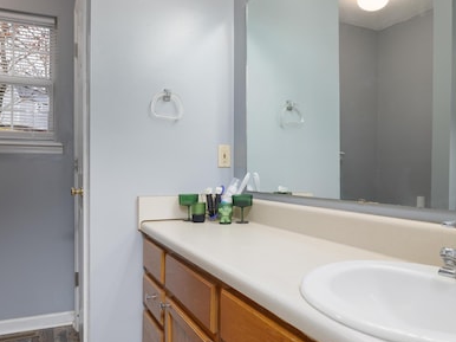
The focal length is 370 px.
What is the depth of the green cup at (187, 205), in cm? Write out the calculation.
Edges: (189, 193), (189, 220)
Actual size ~ 12.8 cm
Size in the image = 220 - 193 = 27 px
Depth = focal length * actual size / size in the image = 370 * 12.8 / 27 = 175.4 cm
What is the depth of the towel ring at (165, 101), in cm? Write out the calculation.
Edges: (149, 106), (182, 106)
Actual size ~ 16.0 cm
Size in the image = 182 - 149 = 33 px
Depth = focal length * actual size / size in the image = 370 * 16.0 / 33 = 179.4 cm
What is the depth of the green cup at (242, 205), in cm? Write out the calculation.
Edges: (242, 193), (242, 223)
Actual size ~ 13.6 cm
Size in the image = 223 - 193 = 30 px
Depth = focal length * actual size / size in the image = 370 * 13.6 / 30 = 167.7 cm
